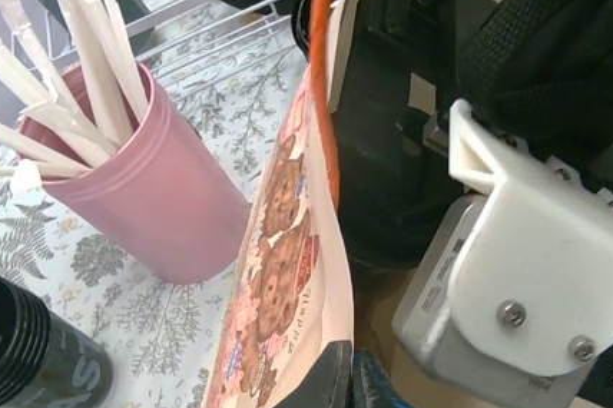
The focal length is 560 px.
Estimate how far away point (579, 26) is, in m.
0.14
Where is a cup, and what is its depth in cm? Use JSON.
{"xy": [162, 198], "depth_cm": 38.1}
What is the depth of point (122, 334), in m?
0.48
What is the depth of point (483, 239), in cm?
11.2
